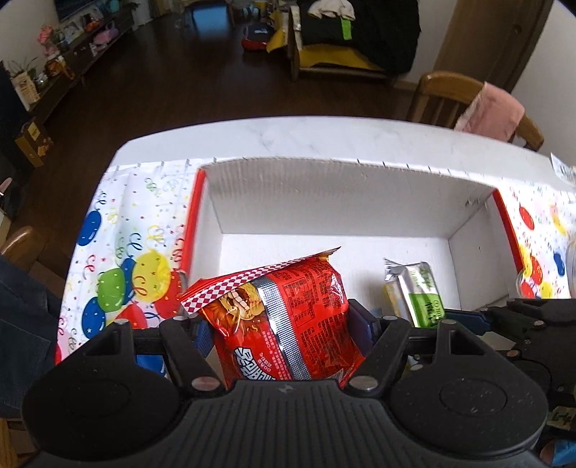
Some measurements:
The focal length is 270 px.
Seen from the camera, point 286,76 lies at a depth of 1.707 metres.
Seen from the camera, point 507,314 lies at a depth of 0.140 metres.
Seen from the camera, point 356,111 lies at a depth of 1.524 metres.
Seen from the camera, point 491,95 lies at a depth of 0.490 metres.
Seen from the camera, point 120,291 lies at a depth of 0.249 metres.
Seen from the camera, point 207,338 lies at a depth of 0.110 metres.
